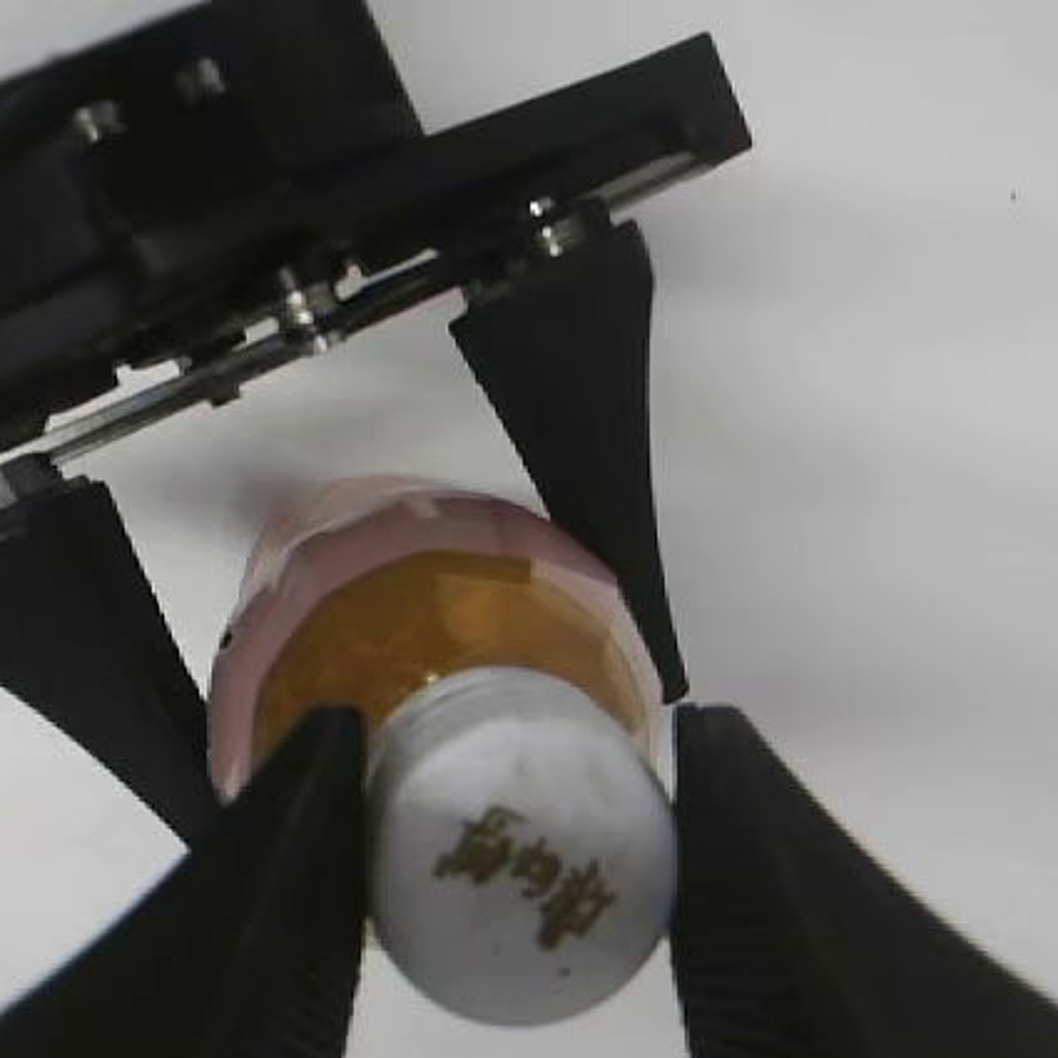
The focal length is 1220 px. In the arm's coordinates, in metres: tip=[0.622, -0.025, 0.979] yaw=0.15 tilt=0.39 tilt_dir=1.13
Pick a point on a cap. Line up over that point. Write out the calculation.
Cap: at (529, 860)
Where the gripper would land: (524, 807)
Offset right in the picture ≈ -0.003 m
Offset up in the picture ≈ 0.000 m
Picture right, in the arm's axes = (cos(yaw), sin(yaw)) = (cos(0.15), sin(0.15)) = (0.989, 0.149)
Picture up, in the arm's axes = (-sin(yaw), cos(yaw)) = (-0.149, 0.989)
Move = offset right × picture right + offset up × picture up = -0.003 × (0.989, 0.149) + 0.000 × (-0.149, 0.989) = (-0.003, 0.000) m
New position = tip + move = (0.622, -0.025) + (-0.003, 0.000) = (0.619, -0.025) m
Length of the move = √((-0.003)² + 0.000²) = 0.003 m
Lined up already (within 0.02 m)? 0.003 < 0.02, so yes
